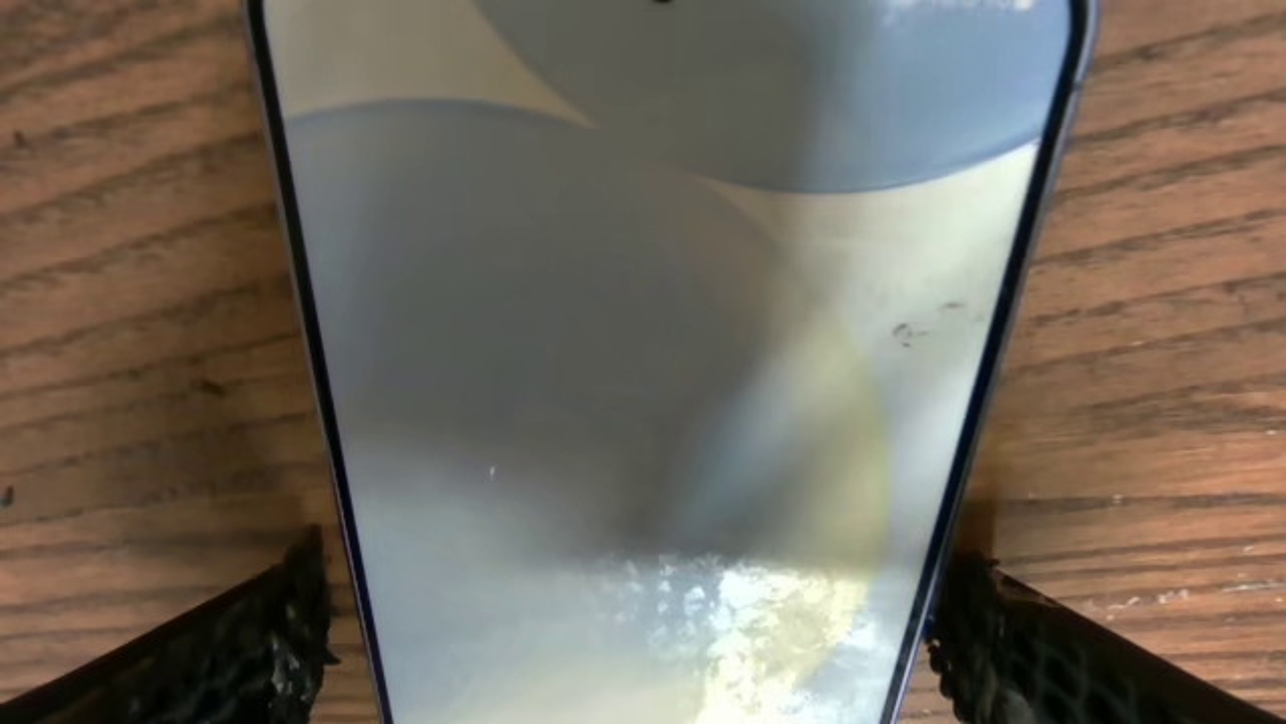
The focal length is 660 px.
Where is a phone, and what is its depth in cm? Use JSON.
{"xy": [664, 212], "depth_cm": 6.9}
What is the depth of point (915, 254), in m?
0.072
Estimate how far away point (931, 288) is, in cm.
7.3
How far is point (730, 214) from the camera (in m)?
0.070
